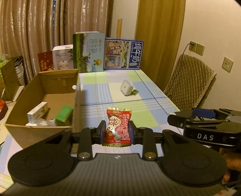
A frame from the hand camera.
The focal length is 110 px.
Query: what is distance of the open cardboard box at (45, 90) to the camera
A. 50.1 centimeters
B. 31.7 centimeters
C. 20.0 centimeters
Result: A.
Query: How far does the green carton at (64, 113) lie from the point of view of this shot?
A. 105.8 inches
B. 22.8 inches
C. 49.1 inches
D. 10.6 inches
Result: D.
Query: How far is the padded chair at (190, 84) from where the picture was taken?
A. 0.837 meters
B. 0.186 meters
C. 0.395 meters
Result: A.
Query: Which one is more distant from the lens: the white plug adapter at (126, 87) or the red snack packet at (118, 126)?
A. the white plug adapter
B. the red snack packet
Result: A.
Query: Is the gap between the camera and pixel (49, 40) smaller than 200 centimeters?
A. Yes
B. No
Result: A.
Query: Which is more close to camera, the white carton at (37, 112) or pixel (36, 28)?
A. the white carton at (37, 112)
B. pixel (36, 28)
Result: A.
